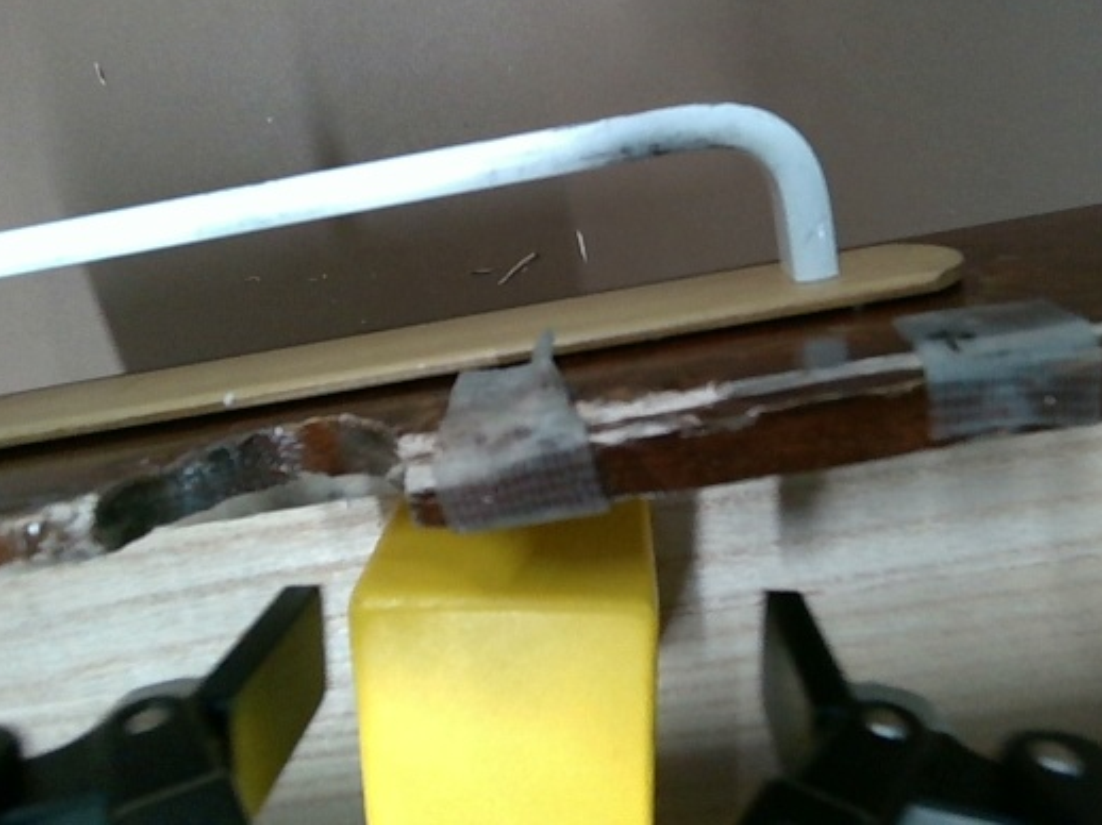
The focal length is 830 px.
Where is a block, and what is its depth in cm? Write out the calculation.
Location: (505, 677)
Edges: (352, 664), (656, 664)
Size in the image = 656 − 352 = 304 px
Actual size ≈ 4.8 cm
Distance = focal length × actual size / size in the image = 830 × 4.8 / 304 = 13.1 cm
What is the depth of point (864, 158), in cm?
27.3
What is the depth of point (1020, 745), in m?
0.102
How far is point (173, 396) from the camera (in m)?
0.129
